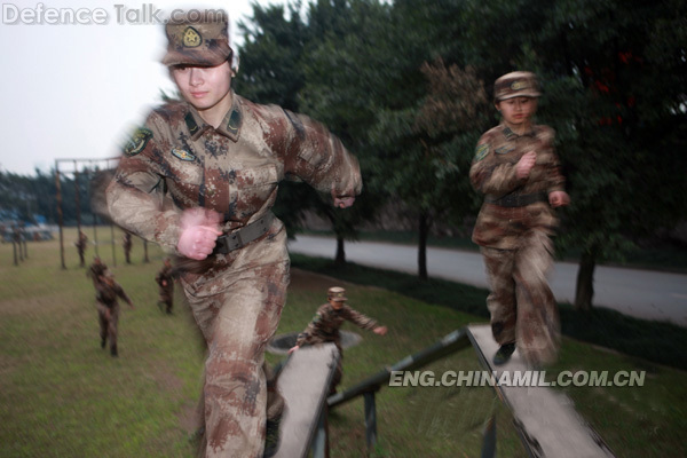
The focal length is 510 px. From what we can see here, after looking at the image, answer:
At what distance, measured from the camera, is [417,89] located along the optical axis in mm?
9844

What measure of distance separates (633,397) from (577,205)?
3281 millimetres

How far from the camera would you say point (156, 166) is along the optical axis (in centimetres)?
229

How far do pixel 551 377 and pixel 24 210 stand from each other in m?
34.5

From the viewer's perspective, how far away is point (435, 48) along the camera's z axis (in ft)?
30.9

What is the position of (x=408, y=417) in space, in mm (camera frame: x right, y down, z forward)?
(1010, 2941, 7918)

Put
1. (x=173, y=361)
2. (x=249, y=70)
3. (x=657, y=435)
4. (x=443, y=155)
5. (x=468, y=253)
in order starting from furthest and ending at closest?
(x=468, y=253)
(x=249, y=70)
(x=173, y=361)
(x=443, y=155)
(x=657, y=435)

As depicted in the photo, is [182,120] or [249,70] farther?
[249,70]

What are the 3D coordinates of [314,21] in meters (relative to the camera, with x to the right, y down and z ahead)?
(-1.05, -7.47, 18.23)

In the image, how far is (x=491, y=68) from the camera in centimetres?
875

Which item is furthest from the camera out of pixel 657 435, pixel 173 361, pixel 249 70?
pixel 249 70

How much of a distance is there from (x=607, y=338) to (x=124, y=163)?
1129 cm

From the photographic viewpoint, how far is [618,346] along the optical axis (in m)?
10.5

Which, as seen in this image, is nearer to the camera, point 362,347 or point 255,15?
point 362,347

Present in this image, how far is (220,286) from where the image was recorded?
240 centimetres

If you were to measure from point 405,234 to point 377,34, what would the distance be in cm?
2893

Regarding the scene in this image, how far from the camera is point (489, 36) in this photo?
8562mm

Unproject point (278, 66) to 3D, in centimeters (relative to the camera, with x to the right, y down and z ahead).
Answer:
(-218, -546, 1708)

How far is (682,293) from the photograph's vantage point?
16.4 m

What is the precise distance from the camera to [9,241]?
38438mm

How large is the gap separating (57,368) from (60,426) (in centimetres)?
326

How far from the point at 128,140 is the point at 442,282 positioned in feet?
58.0
